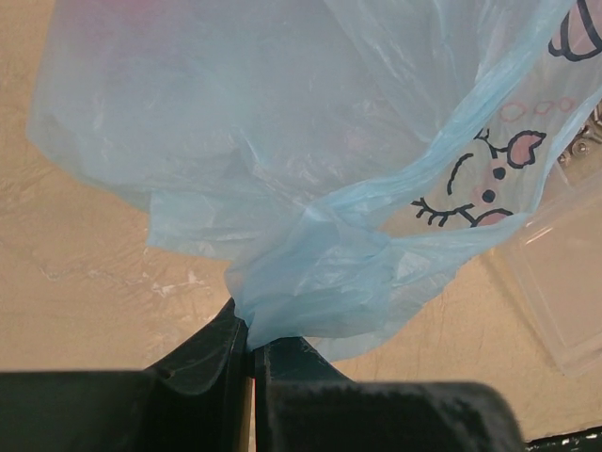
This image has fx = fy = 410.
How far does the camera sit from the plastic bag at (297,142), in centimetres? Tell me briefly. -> The distance between the lens and the plastic bag at (297,142) is 26.1cm.
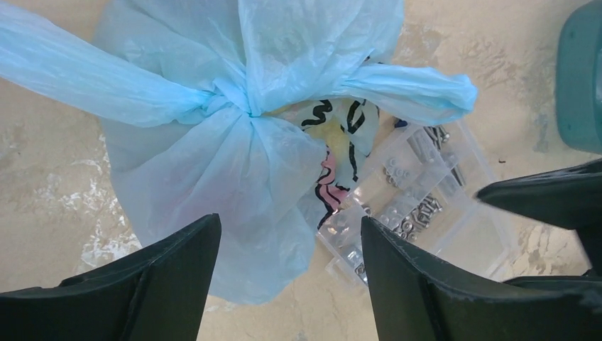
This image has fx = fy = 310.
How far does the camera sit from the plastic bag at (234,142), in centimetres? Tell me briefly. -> The distance between the lens and the plastic bag at (234,142) is 17.3cm.
